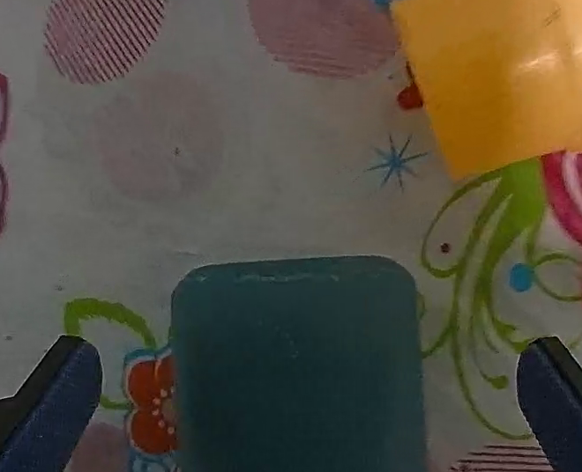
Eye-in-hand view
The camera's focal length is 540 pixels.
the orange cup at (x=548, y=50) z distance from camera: 10.9 centimeters
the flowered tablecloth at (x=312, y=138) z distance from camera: 17.4 centimeters
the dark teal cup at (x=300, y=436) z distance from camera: 11.5 centimeters
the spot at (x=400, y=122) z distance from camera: 17.0 centimeters
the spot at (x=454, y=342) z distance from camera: 16.3 centimeters
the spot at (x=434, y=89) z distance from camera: 12.1 centimeters
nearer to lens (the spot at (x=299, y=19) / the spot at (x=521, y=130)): the spot at (x=521, y=130)
